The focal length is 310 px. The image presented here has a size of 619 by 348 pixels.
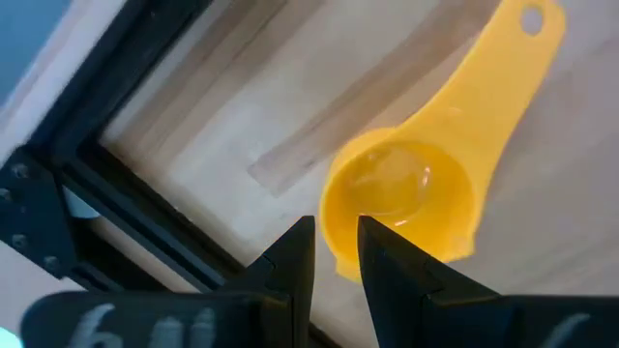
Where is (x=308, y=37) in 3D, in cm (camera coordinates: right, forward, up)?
(-0.2, 15.1, 6.7)

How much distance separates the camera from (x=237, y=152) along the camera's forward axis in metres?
0.17

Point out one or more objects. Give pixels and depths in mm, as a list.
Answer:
- black frame rail [145, 208]: 173 mm
- yellow-orange measuring cup [411, 188]: 168 mm

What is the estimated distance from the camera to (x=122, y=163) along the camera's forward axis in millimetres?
179

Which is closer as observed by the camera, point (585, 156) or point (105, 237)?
point (585, 156)

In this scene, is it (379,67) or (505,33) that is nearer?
(505,33)

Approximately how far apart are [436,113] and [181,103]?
127 millimetres

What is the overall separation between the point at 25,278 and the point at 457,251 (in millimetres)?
272

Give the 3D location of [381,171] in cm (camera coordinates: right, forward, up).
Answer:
(3.7, 16.7, 0.3)

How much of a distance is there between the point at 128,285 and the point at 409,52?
0.687 ft

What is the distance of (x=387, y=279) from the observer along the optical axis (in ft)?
0.25

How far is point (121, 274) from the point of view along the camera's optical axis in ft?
0.63

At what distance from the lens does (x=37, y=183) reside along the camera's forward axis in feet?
0.53

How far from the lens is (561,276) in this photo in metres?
0.20

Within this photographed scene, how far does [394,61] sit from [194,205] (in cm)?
13.8

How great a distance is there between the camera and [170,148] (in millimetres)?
176

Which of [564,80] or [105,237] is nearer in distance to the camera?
[564,80]

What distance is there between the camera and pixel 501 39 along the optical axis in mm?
118
